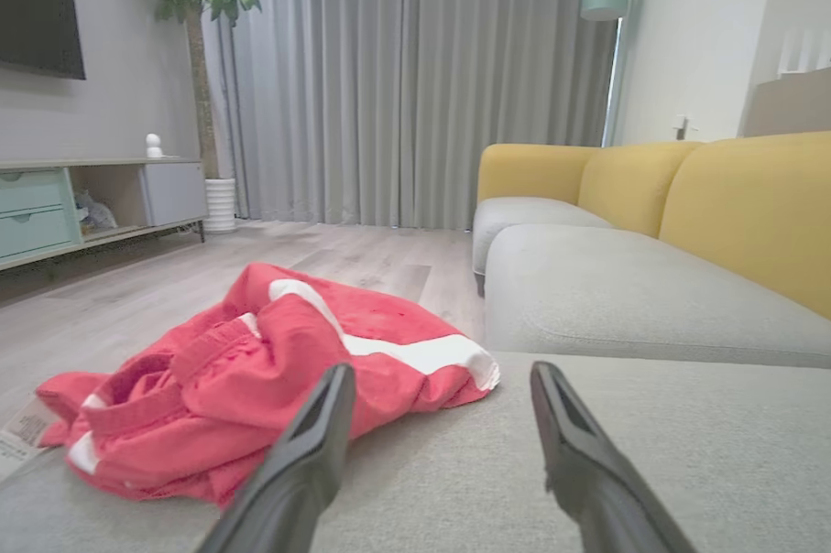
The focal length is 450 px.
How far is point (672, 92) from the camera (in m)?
2.217
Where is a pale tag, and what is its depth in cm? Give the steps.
Position in the image: (17, 436)
Endpoints: (6, 424), (36, 456)
Span in the image = √((36 - 6)² + (456 - 424)²) = 44 px
True span ≈ 2.9 cm
Depth = focal length · true span / span in the image = 450 · 2.9 / 44 = 29.7 cm
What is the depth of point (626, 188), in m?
1.920
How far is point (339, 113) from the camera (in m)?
3.405
